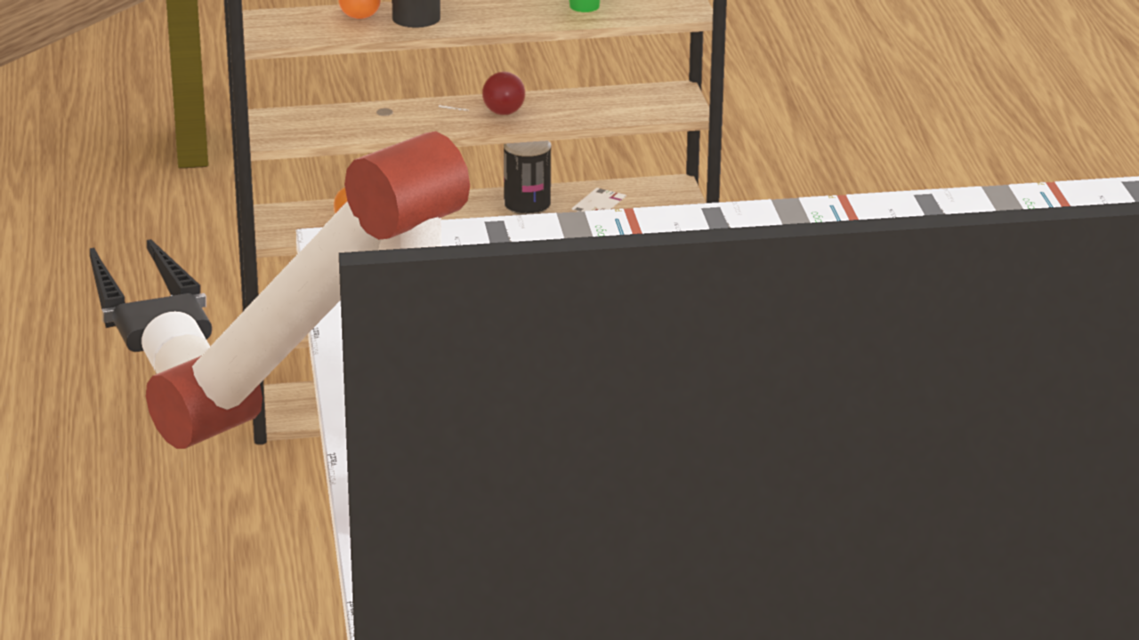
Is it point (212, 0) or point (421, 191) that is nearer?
point (421, 191)

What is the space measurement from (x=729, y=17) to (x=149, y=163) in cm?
134.8

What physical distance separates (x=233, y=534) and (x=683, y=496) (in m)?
2.162

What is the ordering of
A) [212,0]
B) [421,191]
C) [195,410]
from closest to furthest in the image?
[421,191] < [195,410] < [212,0]

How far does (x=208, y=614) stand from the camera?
3.941 m

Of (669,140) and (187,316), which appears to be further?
(669,140)

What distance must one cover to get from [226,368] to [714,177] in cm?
182.2

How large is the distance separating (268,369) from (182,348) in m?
0.122

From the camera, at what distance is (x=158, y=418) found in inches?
101.51

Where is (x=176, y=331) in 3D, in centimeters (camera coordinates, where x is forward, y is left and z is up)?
(262.9, 37.8, -1.1)

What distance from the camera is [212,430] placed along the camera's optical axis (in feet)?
8.397

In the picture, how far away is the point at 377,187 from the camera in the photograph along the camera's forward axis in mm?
2357

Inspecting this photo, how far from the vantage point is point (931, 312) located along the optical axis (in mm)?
2002

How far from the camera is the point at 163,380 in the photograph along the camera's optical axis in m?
2.547

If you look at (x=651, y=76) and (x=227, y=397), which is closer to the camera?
(x=227, y=397)

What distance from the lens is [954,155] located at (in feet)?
17.278

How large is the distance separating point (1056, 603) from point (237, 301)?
2.778 metres

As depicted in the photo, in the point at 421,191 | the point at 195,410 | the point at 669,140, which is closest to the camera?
the point at 421,191

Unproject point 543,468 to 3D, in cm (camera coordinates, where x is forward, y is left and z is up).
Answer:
(201.9, 1.9, -11.0)

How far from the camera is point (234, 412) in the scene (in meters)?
2.567

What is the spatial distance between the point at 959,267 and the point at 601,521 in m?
0.327

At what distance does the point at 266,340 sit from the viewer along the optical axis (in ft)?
8.176

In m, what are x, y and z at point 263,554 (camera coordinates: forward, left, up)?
(4.075, 0.455, -0.349)
